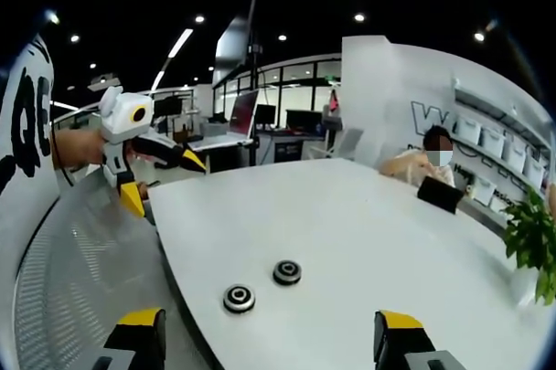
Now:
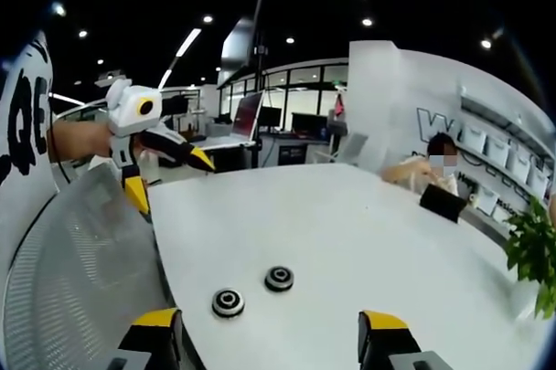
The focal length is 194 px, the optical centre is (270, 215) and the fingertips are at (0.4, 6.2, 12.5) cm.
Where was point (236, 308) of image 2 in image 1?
[248, 304]
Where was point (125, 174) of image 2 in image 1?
[120, 181]
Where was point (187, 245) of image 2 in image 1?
[188, 243]
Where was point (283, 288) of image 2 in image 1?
[291, 281]
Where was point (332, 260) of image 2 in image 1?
[336, 254]
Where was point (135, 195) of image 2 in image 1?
[131, 200]
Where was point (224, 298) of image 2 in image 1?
[235, 294]
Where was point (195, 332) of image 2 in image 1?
[208, 329]
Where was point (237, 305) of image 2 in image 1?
[248, 301]
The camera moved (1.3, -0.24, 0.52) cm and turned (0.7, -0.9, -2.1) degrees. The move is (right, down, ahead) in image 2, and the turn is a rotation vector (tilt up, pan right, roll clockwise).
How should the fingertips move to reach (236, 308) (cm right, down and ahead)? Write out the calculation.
Same point in image 1: (248, 304)
Lens distortion: small
Corrected for the turn = (248, 304) rotated by (-0.7, 0.9, 2.1) degrees = (248, 306)
Disparity in x = 248 - 236 = 12 px
Pixels from centre = 248 - 270 = -22 px
Depth = (focal length × move right - pixels from centre × move ahead) / disparity = (194 × 1.3 - (-22) × 0.52) / 12 = (252.2 - (-11.44)) / 12 = 263.64 / 12 = 22.0 cm
Right of the camera ≈ -4.2 cm
Down from the camera ≈ 11.7 cm
From the fingertips = (right, down, depth) - fingertips = (-4.2, 11.7, 22.0) - (0.4, 6.2, 12.5) = (-4.6, 5.5, 9.5) cm
If I closed now, would that point be between the fingertips? no
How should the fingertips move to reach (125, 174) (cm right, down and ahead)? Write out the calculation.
Same point in image 1: (120, 181)
Lens distortion: too large to triangulate
Depth by eye ≈ 20.7 cm
Right of the camera ≈ -19.9 cm
Down from the camera ≈ -5.6 cm
From the fingertips = (right, down, depth) - fingertips = (-19.9, -5.6, 20.7) - (0.4, 6.2, 12.5) = (-20.3, -11.8, 8.2) cm
If I closed now, would that point be between the fingertips? no
